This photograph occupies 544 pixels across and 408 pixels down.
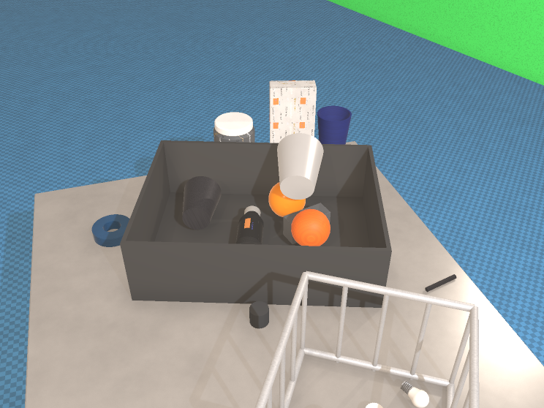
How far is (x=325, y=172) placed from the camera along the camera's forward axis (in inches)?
42.99

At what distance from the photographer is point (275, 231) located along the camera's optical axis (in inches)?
40.84

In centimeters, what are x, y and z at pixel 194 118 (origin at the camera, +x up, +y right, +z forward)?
(41.8, -38.2, 275.8)

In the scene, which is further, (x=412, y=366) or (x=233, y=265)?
(x=233, y=265)

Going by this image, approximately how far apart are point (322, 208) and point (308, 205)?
8.2 centimetres

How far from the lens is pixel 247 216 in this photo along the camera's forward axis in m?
1.002

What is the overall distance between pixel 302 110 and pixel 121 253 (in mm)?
447

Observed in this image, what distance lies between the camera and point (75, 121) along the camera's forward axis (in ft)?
8.970

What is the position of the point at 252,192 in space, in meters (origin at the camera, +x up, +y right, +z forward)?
(0.023, -0.039, 1.128)

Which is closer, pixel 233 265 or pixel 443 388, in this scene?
pixel 443 388

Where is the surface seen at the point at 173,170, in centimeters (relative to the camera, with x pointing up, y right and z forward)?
(6.5, -19.3, 110.4)

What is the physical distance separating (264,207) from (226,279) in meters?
0.260

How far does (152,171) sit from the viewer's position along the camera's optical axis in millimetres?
986

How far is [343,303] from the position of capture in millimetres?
733

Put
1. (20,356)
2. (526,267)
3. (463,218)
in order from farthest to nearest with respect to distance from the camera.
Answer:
(463,218)
(526,267)
(20,356)

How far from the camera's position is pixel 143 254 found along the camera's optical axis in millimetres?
843

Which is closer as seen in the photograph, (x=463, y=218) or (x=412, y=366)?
(x=412, y=366)

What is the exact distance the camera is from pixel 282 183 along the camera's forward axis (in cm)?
95.6

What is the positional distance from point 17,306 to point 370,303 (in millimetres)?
1317

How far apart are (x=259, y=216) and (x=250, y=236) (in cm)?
6.8

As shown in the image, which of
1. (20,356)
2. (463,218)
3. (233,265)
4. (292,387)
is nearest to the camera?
(292,387)

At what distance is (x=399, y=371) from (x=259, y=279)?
0.799ft

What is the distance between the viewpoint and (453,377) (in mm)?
755
